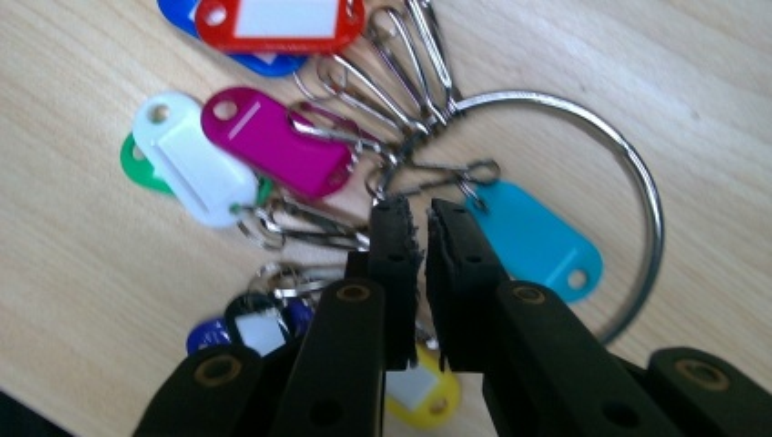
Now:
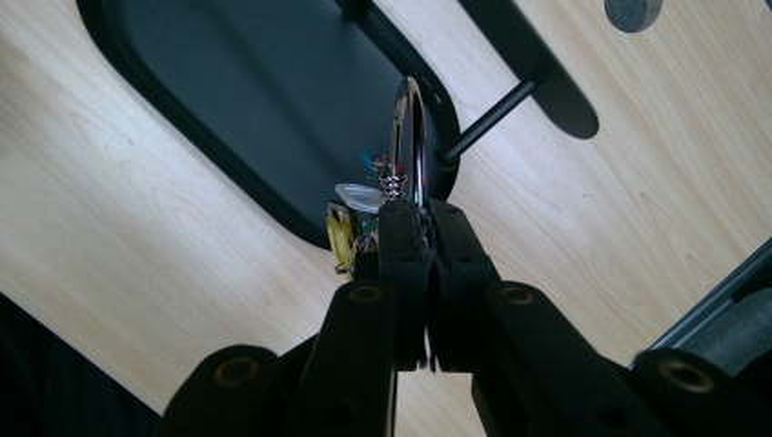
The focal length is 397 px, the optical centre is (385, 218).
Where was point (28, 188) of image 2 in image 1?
out of view
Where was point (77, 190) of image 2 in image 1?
out of view
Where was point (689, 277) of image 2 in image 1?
out of view
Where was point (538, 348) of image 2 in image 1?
on the gripper
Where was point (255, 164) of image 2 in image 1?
out of view
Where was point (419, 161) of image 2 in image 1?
moved
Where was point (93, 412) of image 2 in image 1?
out of view
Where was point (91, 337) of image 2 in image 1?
out of view
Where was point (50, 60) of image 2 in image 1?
out of view
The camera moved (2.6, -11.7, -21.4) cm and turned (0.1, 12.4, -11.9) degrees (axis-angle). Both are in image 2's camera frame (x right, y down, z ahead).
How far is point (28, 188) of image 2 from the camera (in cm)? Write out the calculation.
Same point in image 1: out of view, so can't triangulate
Depth by eye ≈ 29.2 cm
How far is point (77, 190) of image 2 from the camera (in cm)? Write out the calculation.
Same point in image 1: out of view, so can't triangulate
Depth by eye ≈ 29.5 cm
